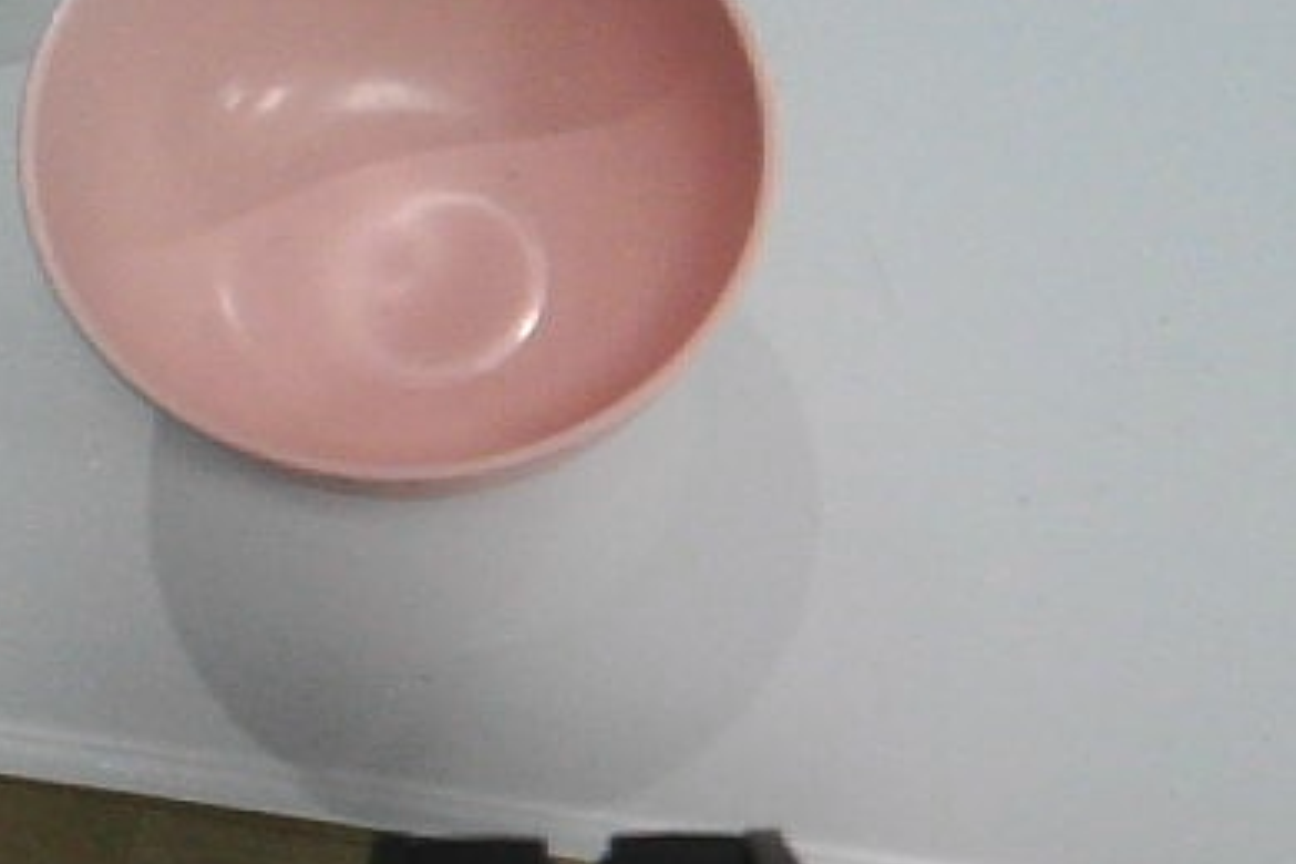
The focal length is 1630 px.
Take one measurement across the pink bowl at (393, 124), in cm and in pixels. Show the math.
Real size ≈ 13.4 cm
Edges: (21, 154), (765, 154)
Size in the image = 765 - 21 = 744 px
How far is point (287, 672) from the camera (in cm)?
32.4
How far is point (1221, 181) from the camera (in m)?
0.369
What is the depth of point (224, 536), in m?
0.333
